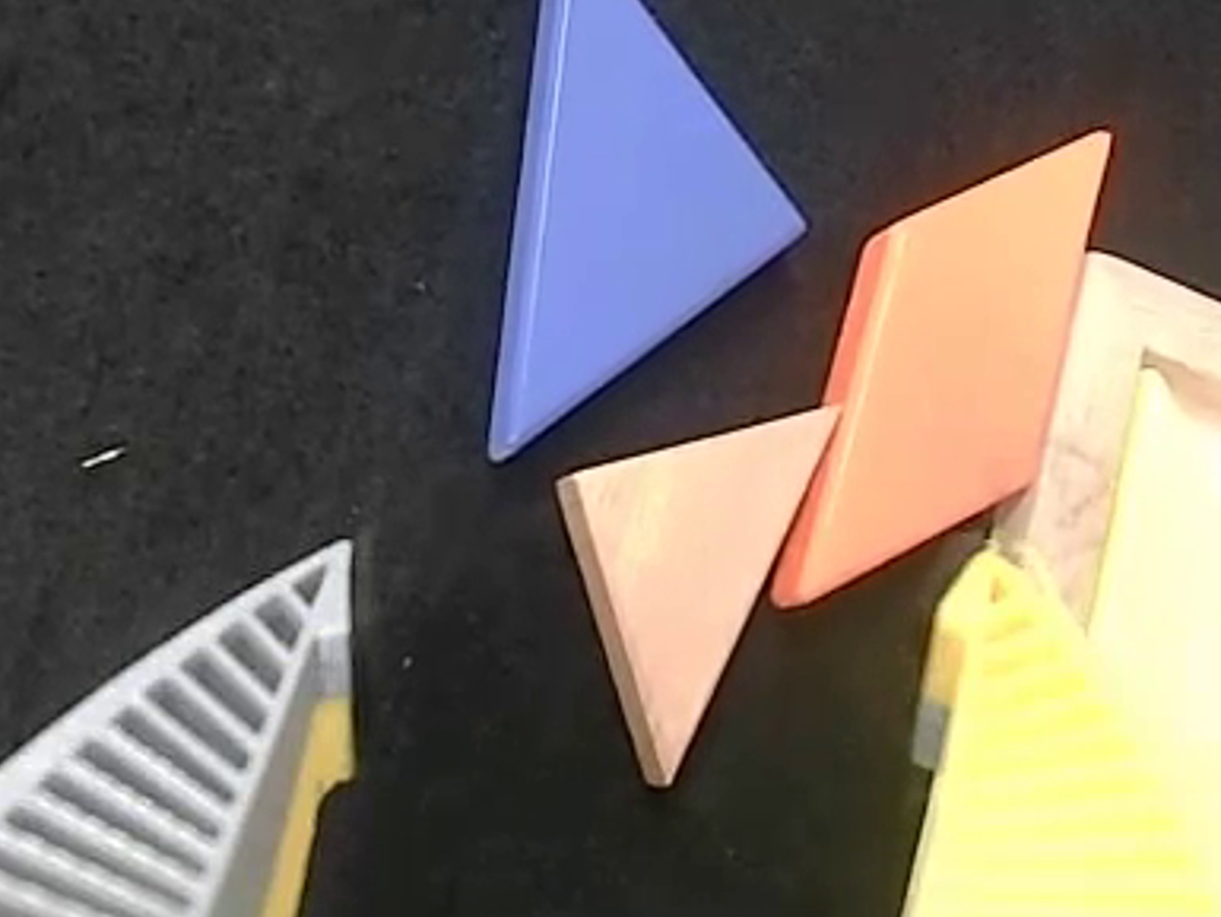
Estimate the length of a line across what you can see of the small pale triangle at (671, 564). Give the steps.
Real size: about 2.3 cm
Edges: (562, 515), (750, 600)
Size in pixels = sqrt((750 - 562)^2 + (600 - 515)^2) = 206 px
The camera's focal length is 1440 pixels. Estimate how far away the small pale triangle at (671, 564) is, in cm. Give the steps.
Depth = focal length * real size / size in pixels = 1440 * 2.3 / 206 = 16.1 cm
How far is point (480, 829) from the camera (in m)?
0.15
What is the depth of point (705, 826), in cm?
16.0
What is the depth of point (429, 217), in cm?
16.9
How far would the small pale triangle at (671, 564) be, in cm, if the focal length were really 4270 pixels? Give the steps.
Depth = focal length * real size / size in pixels = 4270 * 2.3 / 206 = 47.7 cm
